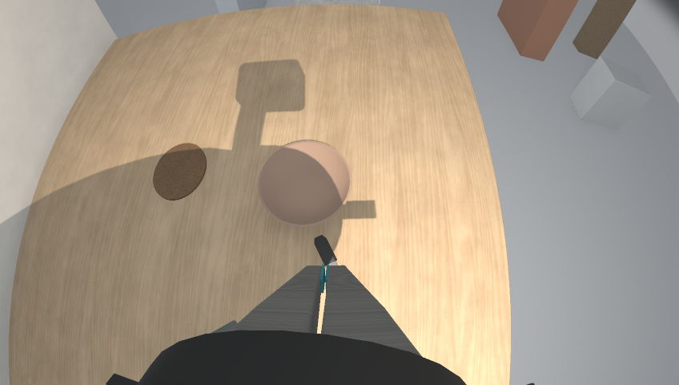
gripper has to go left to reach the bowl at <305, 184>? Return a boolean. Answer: True
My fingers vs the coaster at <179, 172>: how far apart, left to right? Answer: 23.8 cm to the left.
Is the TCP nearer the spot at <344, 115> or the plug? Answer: The plug.
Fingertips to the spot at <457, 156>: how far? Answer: 32.8 cm.
